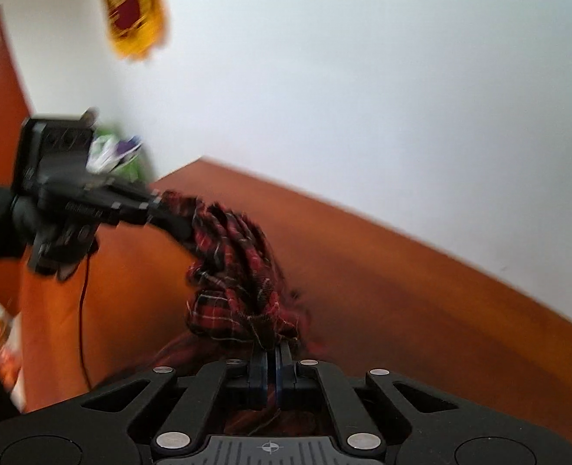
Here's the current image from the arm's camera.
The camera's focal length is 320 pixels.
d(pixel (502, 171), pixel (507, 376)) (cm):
26.3
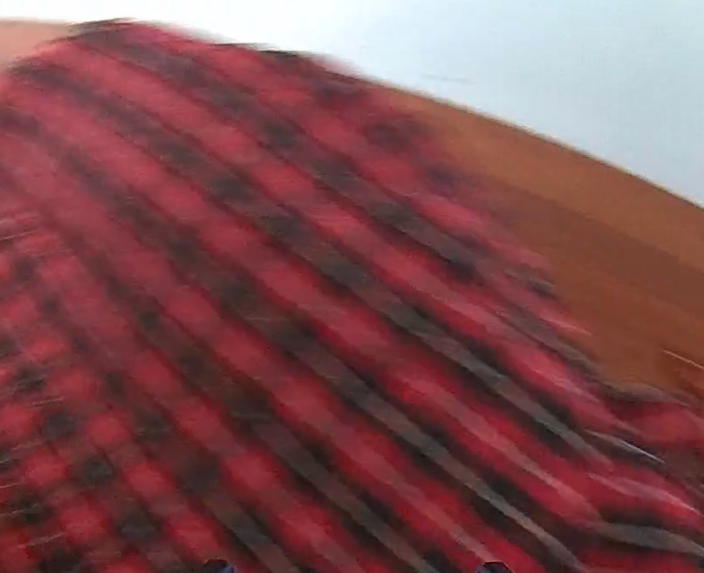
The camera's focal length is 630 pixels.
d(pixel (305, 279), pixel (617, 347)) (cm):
18.1
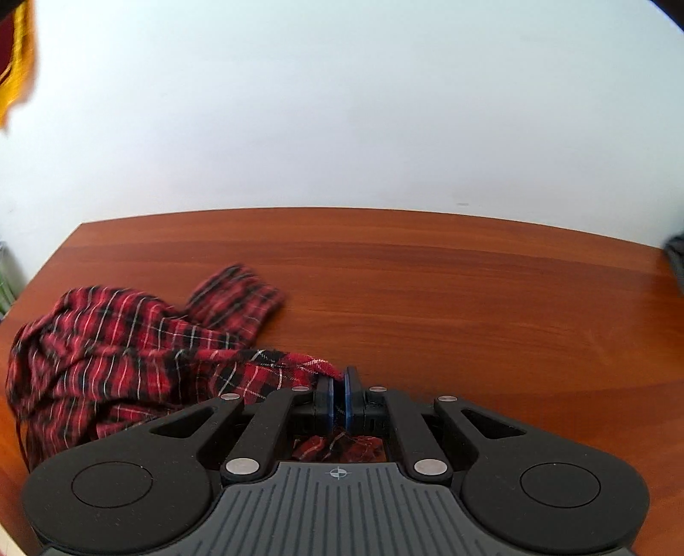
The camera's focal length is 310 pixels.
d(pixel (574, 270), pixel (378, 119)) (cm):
36.9
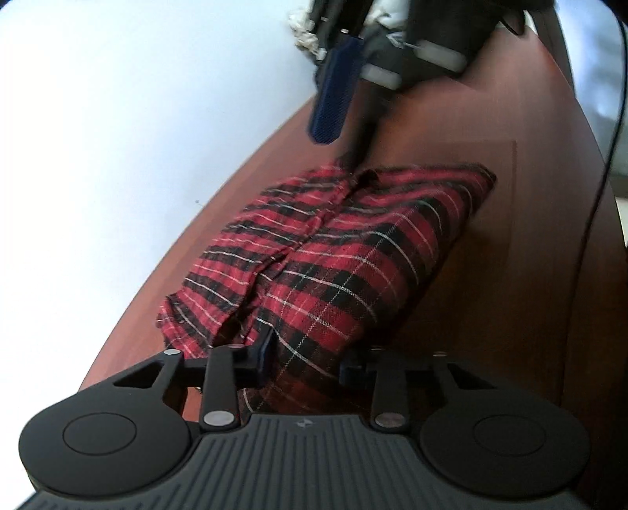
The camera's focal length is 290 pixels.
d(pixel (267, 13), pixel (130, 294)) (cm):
83.8
